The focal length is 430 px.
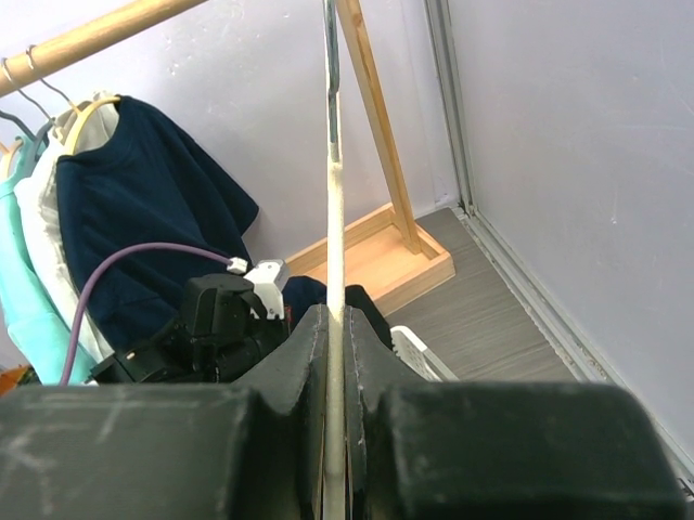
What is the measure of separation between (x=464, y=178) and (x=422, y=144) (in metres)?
0.124

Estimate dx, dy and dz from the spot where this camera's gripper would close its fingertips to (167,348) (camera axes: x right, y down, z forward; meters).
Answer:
(-0.168, 0.064, 0.266)

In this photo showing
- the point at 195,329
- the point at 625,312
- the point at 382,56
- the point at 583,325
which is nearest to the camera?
the point at 195,329

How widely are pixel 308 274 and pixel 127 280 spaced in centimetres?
51.9

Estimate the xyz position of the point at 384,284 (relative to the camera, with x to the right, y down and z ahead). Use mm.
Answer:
(84, 38, 830)

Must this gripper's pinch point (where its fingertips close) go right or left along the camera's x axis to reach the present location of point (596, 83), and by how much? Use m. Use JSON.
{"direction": "right", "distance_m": 0.264}

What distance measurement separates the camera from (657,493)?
28mm

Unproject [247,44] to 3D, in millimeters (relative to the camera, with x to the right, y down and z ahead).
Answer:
(-157, -371, 712)

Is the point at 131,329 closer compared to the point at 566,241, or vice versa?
the point at 131,329

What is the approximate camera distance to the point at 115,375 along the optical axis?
38.9 cm

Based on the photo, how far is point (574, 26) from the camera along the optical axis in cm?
43.3

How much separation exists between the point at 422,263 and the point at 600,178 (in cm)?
38.9

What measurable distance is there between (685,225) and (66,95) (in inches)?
34.52

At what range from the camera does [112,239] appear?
0.435 m

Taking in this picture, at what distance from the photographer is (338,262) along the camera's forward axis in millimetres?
154

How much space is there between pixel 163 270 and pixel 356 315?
39.9 centimetres

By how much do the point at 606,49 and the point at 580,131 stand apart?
103mm

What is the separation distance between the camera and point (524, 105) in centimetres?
58.7

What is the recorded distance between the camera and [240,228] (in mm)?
852

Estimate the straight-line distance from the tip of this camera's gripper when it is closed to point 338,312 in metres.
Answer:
0.014

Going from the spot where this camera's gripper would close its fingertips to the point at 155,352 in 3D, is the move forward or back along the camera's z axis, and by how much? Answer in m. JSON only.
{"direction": "forward", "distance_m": 0.254}

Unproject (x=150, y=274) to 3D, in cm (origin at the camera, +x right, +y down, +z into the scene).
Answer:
(-20.1, 1.0, 44.6)

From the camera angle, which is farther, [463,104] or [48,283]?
[463,104]

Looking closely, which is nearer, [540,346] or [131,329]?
[131,329]

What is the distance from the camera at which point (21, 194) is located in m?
0.435

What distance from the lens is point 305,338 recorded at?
0.110 m

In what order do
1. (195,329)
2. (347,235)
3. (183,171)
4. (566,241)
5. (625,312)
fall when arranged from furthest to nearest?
(347,235) → (183,171) → (566,241) → (625,312) → (195,329)
